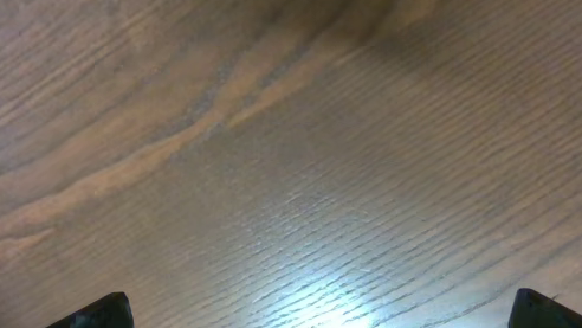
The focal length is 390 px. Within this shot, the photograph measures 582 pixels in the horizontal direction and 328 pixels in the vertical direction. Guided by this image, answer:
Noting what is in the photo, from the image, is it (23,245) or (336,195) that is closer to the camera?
(336,195)

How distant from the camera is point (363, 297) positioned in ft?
0.750

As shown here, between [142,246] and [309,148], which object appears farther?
[142,246]

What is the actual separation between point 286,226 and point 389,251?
0.064 meters

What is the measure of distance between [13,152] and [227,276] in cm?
16.7

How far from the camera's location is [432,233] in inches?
8.60

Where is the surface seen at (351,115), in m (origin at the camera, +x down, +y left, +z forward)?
(-0.028, -0.036, 0.224)

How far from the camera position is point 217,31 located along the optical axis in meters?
0.236

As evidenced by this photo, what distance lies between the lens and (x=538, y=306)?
78mm

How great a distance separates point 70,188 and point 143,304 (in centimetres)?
9.1

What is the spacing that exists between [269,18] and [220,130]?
0.237 feet

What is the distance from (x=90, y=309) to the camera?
8.6cm

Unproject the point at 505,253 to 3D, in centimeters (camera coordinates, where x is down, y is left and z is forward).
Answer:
(5.2, -12.5, 21.1)

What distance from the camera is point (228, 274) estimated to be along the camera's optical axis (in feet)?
0.803

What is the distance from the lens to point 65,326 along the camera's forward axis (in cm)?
7.8

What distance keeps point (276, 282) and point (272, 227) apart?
0.035 meters

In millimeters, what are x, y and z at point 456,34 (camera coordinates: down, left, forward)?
(-72, -92, 210)

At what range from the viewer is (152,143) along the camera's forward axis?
24.9 centimetres

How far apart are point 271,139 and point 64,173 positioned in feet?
0.465

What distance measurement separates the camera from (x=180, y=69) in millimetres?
242

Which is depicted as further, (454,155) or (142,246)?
(142,246)
